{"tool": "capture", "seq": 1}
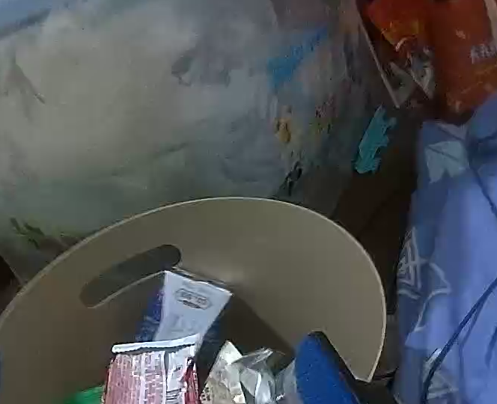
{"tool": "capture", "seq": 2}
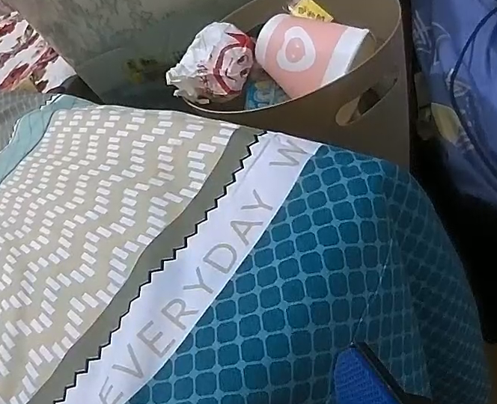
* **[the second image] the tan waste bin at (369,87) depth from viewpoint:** 34 centimeters.
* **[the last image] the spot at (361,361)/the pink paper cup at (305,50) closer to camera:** The spot at (361,361).
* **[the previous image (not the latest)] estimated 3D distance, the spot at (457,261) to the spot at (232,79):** 27 centimeters.
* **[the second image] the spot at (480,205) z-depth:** 48 centimeters.
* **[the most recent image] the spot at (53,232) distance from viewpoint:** 33 centimeters.
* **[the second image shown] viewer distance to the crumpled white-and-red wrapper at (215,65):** 39 centimeters.
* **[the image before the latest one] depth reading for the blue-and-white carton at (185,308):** 29 centimeters.
